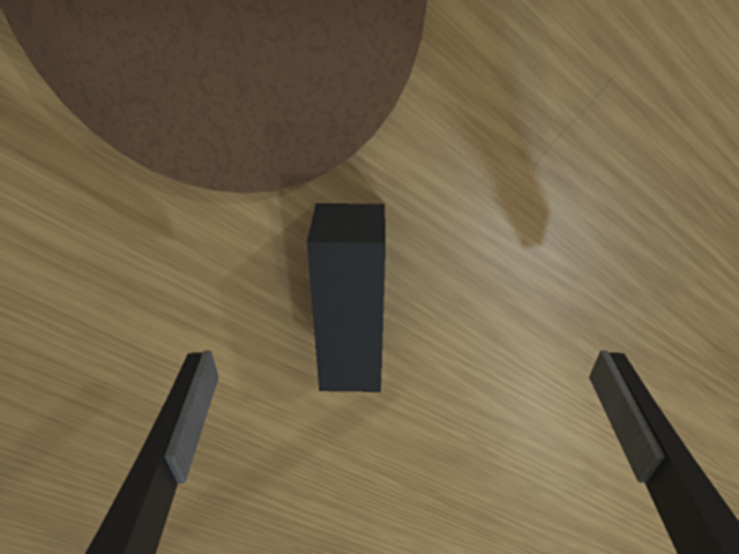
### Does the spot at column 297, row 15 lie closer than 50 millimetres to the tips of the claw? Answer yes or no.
No

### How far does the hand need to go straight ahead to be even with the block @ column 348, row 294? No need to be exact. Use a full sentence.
Depth-wise, along the approach, the block @ column 348, row 294 lies in front of the fingers by 15 millimetres.

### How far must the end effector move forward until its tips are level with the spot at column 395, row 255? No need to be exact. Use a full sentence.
In the pointing direction, the distance still to close between the jaws and the spot at column 395, row 255 is 37 millimetres.

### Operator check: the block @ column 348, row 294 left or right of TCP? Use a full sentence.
For alignment with the block @ column 348, row 294, the direction of travel is left.

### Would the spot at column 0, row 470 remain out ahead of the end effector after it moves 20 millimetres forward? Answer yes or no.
Yes

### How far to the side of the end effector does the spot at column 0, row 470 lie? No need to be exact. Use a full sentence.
The arm's lateral step to align the jaws with the spot at column 0, row 470 is 186 millimetres left.

